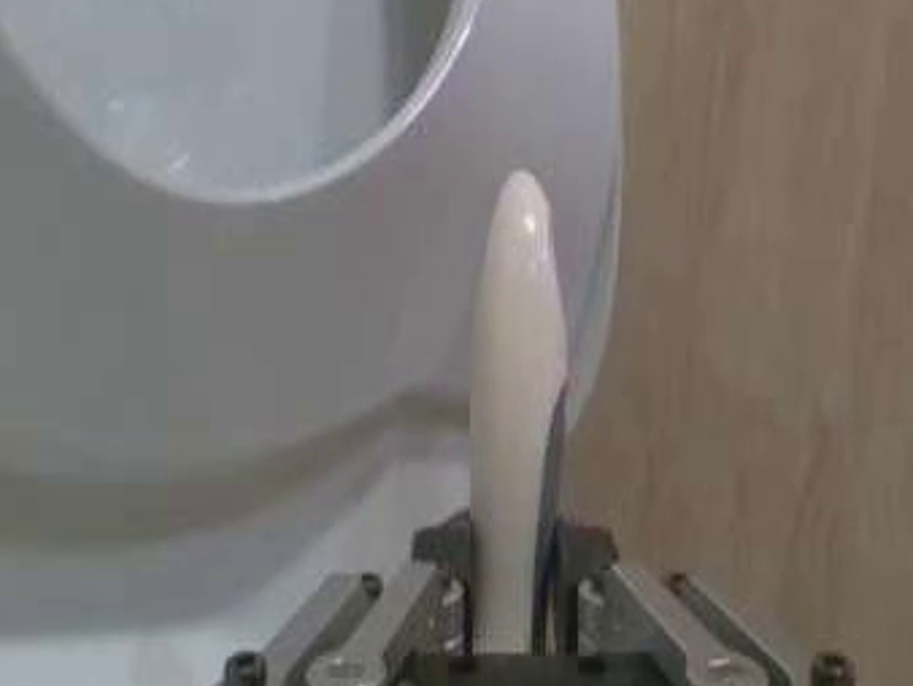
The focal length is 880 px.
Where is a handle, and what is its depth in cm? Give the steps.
Position in the image: (517, 374)
Edges: (471, 411), (565, 411)
Size in the image = 565 − 471 = 94 px
Real size ≈ 2.1 cm
Depth = focal length × real size / size in the image = 880 × 2.1 / 94 = 19.7 cm
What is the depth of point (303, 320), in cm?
27.9
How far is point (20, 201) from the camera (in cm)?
21.7
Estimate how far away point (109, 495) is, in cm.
27.2
